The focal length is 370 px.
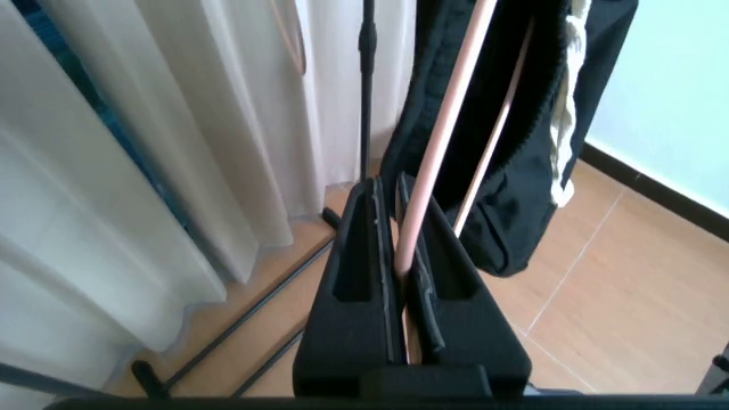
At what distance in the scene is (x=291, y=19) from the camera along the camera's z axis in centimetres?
74.3

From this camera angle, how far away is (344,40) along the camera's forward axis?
0.89 m

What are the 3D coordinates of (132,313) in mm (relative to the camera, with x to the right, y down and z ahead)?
(-585, 275, 941)

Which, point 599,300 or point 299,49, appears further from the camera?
point 599,300

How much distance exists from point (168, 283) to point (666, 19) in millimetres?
1605

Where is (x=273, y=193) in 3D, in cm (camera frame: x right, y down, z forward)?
(-25.3, -3.8, 107.1)

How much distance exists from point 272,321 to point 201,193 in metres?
0.54

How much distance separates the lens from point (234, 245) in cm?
109.0

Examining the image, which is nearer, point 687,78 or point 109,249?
point 109,249

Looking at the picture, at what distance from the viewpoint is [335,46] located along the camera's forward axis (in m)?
0.89

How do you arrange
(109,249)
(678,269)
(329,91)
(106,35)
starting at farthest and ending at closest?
1. (678,269)
2. (329,91)
3. (109,249)
4. (106,35)

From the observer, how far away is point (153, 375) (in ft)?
3.59

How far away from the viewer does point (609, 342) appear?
113.2 cm

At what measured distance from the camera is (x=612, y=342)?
1.13 metres

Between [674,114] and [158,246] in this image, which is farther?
[674,114]

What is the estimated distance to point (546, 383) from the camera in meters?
1.05

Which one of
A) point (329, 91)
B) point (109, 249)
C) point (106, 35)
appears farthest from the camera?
point (329, 91)

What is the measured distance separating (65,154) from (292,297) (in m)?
0.79

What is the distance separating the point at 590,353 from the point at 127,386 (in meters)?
1.39

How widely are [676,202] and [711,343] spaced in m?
0.52

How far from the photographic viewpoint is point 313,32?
82.3cm

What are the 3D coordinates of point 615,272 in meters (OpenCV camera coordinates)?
(0.875, 0.230, 1.275)

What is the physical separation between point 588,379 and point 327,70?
113.1cm
